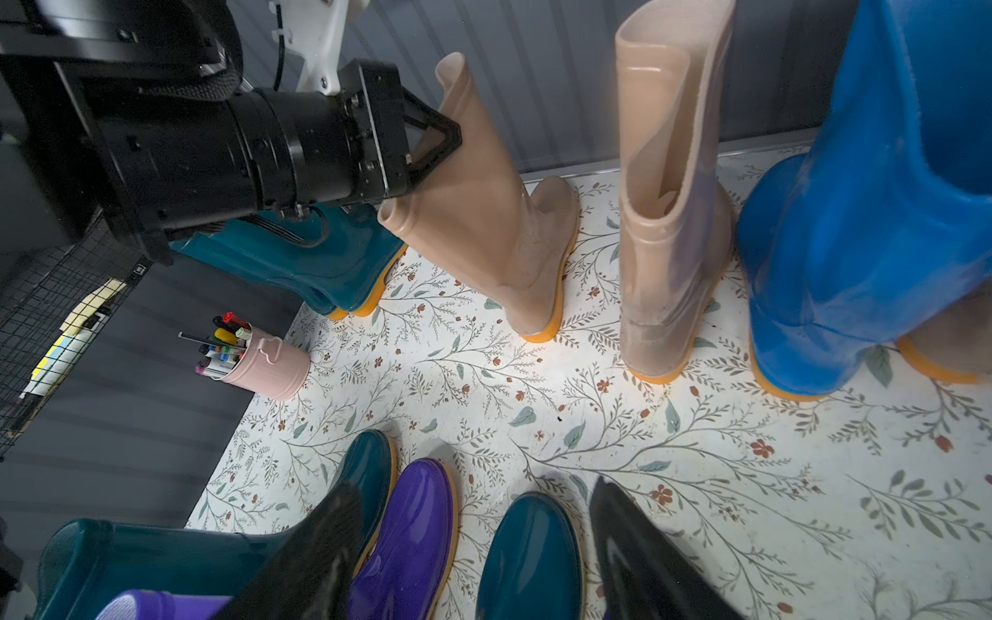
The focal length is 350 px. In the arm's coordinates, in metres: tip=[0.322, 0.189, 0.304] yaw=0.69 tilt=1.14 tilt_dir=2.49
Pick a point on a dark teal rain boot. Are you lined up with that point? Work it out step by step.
Dark teal rain boot: pixel (532, 579)
Where the gripper would land, going straight down: (628, 550)
Offset right in the picture ≈ -0.075 m
Offset up in the picture ≈ -0.020 m
Picture right, in the arm's axes = (cos(yaw), sin(yaw)) = (cos(0.69), sin(0.69)) = (0.771, 0.637)
Picture up, in the arm's axes = (-sin(yaw), cos(yaw)) = (-0.637, 0.771)
Move = offset right × picture right + offset up × picture up = -0.075 × (0.771, 0.637) + (-0.020) × (-0.637, 0.771) = (-0.045, -0.063) m
Target = tip + move = (0.322, 0.189) + (-0.045, -0.063) = (0.277, 0.126) m
Distance to move = √((-0.045)² + (-0.063)²) = 0.077 m
Lined up (within 0.02 m)? 0.077 ≥ 0.02, so no
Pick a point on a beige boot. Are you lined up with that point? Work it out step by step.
Beige boot: pixel (497, 235)
Where the gripper would land, going straight down: (628, 550)
Offset right in the picture ≈ -0.043 m
Offset up in the picture ≈ 0.225 m
Picture right, in the arm's axes = (cos(yaw), sin(yaw)) = (cos(0.69), sin(0.69)) = (0.771, 0.637)
Picture up, in the arm's axes = (-sin(yaw), cos(yaw)) = (-0.637, 0.771)
Move = offset right × picture right + offset up × picture up = -0.043 × (0.771, 0.637) + 0.225 × (-0.637, 0.771) = (-0.176, 0.146) m
Target = tip + move = (0.322, 0.189) + (-0.176, 0.146) = (0.146, 0.335) m
Distance to move = √((-0.176)² + 0.146²) = 0.229 m
Lined up (within 0.02 m)? 0.229 ≥ 0.02, so no
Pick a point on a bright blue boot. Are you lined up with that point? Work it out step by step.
Bright blue boot: pixel (866, 225)
Where the gripper would land, going straight down: (628, 550)
Offset right in the picture ≈ 0.147 m
Offset up in the picture ≈ 0.096 m
Picture right, in the arm's axes = (cos(yaw), sin(yaw)) = (cos(0.69), sin(0.69)) = (0.771, 0.637)
Picture up, in the arm's axes = (-sin(yaw), cos(yaw)) = (-0.637, 0.771)
Move = offset right × picture right + offset up × picture up = 0.147 × (0.771, 0.637) + 0.096 × (-0.637, 0.771) = (0.052, 0.168) m
Target = tip + move = (0.322, 0.189) + (0.052, 0.168) = (0.374, 0.357) m
Distance to move = √(0.052² + 0.168²) = 0.176 m
Lined up (within 0.02 m)? 0.176 ≥ 0.02, so no
